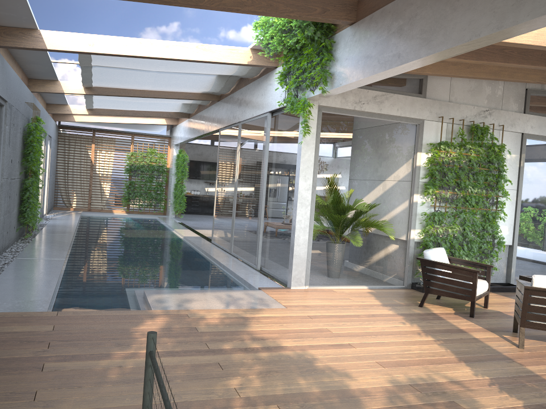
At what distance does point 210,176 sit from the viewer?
21819 millimetres

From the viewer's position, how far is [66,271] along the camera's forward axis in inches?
307

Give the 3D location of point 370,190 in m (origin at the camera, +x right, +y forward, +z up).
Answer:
(1.47, 7.61, 0.21)

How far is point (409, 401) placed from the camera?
3.57 m

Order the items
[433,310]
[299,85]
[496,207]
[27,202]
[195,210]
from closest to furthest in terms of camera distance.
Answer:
[433,310]
[299,85]
[496,207]
[27,202]
[195,210]

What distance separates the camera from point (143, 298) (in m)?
6.38

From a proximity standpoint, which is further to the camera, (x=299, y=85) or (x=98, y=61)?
(x=98, y=61)

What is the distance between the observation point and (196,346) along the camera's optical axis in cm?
443

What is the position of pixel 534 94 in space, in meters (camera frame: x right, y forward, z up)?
(4.47, 8.55, 1.87)

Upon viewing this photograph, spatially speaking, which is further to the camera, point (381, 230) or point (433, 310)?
point (381, 230)

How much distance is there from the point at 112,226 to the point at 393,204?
32.1 feet

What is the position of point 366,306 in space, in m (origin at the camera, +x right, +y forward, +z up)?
(1.20, 6.47, -1.30)

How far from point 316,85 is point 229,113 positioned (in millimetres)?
4886

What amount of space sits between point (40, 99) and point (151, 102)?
2.84 m

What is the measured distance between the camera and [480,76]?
7.48 m

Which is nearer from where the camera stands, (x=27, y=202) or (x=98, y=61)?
(x=98, y=61)

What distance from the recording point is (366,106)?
745 cm

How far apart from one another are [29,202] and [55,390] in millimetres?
7587

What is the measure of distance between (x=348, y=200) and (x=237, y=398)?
178 inches

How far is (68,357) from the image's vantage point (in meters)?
3.96

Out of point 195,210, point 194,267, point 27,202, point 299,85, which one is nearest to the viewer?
point 299,85

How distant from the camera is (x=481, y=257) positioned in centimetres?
819

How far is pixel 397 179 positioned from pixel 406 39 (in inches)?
128
